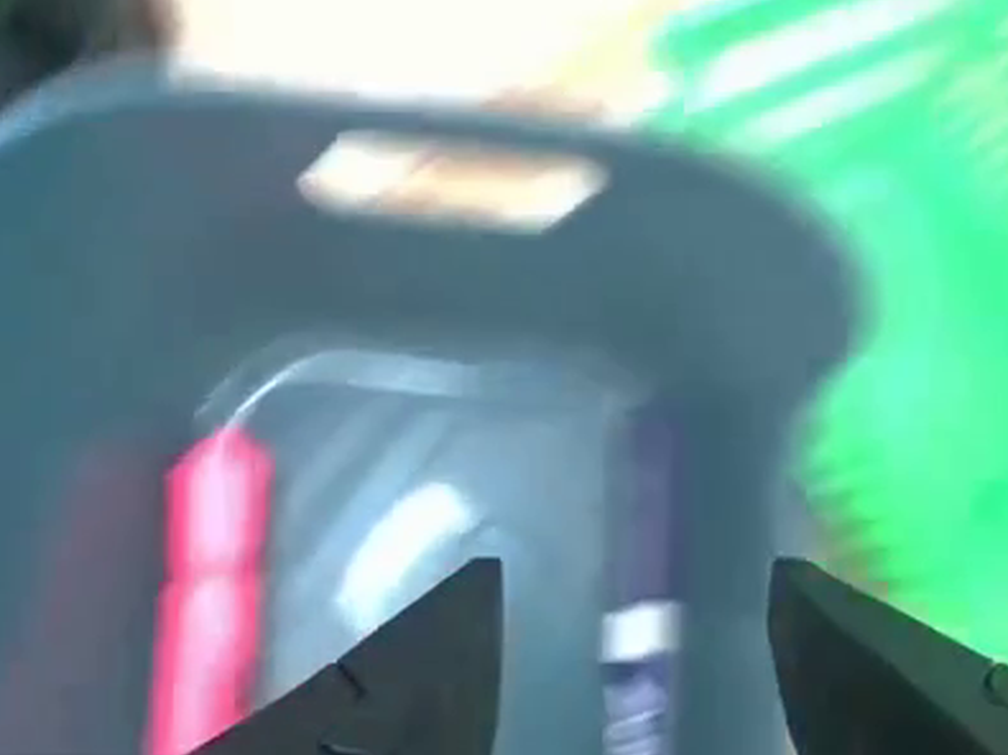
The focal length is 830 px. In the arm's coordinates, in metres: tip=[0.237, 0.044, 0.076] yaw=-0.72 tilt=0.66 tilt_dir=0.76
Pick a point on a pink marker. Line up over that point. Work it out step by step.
Pink marker: pixel (213, 577)
Spot straight below the gripper: (588, 653)
Gap right in the image ≈ -0.082 m
Gap up in the image ≈ 0.015 m
Image right, in the arm's axes = (cos(yaw), sin(yaw)) = (cos(-0.72), sin(-0.72)) = (0.752, -0.659)
Image up, in the arm's axes = (-sin(yaw), cos(yaw)) = (0.659, 0.752)
Move = gap right × image right + gap up × image up = -0.082 × (0.752, -0.659) + 0.015 × (0.659, 0.752) = (-0.052, 0.065) m
New position = tip + move = (0.237, 0.044) + (-0.052, 0.065) = (0.185, 0.109) m
Length of the move = √((-0.052)² + 0.065²) = 0.083 m
Lined up before moving (within 0.02 m)? 0.083 ≥ 0.02, so no
